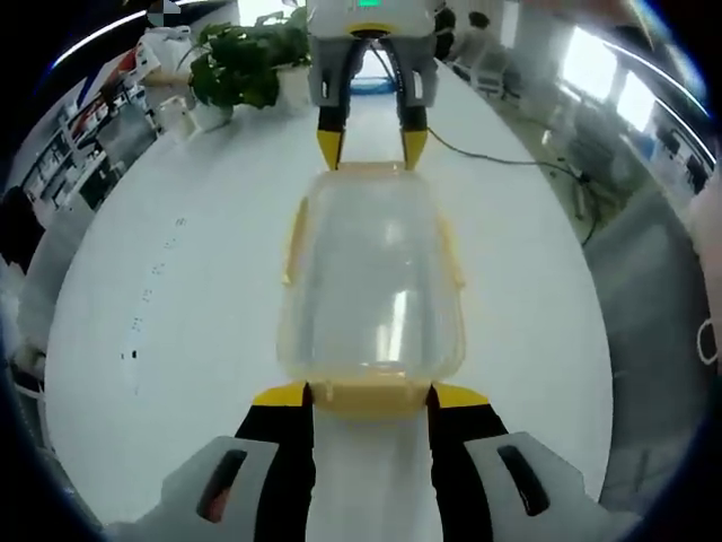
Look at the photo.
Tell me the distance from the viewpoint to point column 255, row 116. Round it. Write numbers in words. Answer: Forty-six centimetres.
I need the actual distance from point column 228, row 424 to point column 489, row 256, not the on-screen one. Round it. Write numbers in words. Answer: Thirty-one centimetres.
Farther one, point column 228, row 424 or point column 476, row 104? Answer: Point column 476, row 104.
